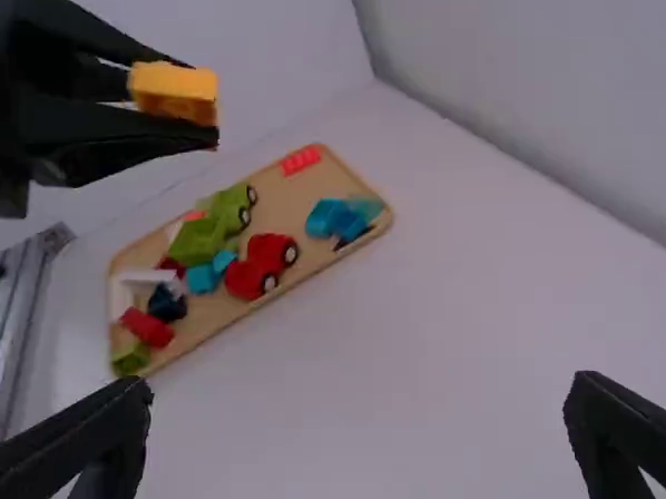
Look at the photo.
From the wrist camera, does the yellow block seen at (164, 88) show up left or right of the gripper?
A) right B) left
B
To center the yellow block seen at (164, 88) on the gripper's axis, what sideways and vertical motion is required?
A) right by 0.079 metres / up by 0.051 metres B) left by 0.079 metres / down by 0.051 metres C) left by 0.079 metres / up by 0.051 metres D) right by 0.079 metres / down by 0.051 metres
C
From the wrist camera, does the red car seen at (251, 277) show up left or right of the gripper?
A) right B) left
B
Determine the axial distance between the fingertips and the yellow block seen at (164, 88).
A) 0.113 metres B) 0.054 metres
A
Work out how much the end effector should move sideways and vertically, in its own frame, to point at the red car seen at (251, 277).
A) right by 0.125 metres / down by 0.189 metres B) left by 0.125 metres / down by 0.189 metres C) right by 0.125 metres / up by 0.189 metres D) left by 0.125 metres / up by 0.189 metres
B
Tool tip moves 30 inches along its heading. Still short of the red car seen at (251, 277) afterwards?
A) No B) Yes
A
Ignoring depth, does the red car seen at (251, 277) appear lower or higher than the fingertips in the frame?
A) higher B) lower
A
